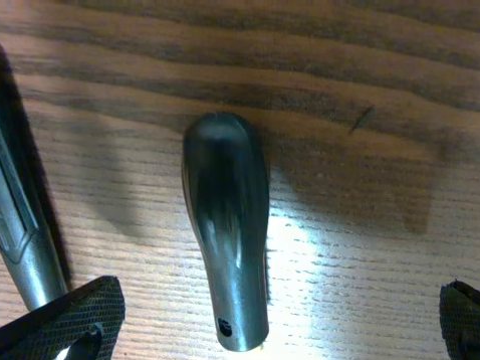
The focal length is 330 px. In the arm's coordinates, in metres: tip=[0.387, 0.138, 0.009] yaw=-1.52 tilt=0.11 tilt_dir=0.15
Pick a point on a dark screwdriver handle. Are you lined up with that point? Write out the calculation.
Dark screwdriver handle: at (227, 241)
Going straight down, the gripper lands at: (280, 257)
Error right in the picture ≈ -0.015 m
Error up in the picture ≈ 0.016 m
Picture right, in the arm's axes = (cos(yaw), sin(yaw)) = (cos(-1.52), sin(-1.52)) = (0.051, -0.999)
Picture up, in the arm's axes = (-sin(yaw), cos(yaw)) = (0.999, 0.051)
Move = error right × picture right + error up × picture up = -0.015 × (0.051, -0.999) + 0.016 × (0.999, 0.051) = (0.015, 0.016) m
Goal = tip + move = (0.387, 0.138) + (0.015, 0.016) = (0.402, 0.154) m
Length of the move = √(0.015² + 0.016²) = 0.022 m
Lined up (within 0.02 m)? 0.022 ≥ 0.02, so no
